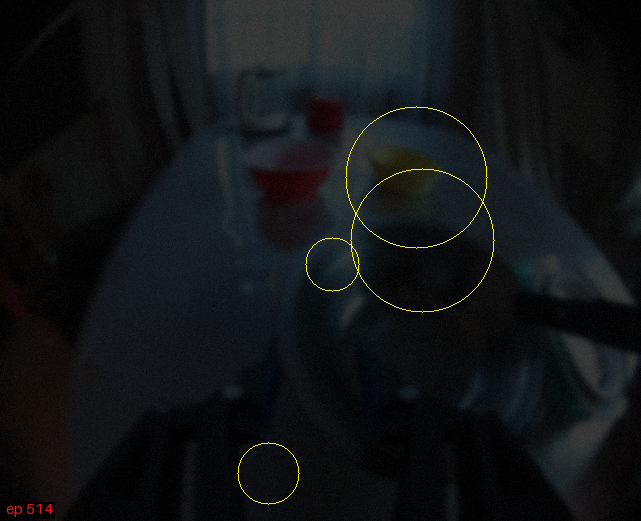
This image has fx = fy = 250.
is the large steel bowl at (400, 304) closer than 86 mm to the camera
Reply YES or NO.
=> NO
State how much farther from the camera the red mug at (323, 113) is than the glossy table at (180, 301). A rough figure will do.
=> 279 mm
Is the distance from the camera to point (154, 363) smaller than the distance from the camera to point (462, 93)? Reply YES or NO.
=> YES
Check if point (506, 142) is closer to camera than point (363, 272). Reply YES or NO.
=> NO
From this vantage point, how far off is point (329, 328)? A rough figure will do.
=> 161 mm
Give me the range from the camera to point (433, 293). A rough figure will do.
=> 180 mm
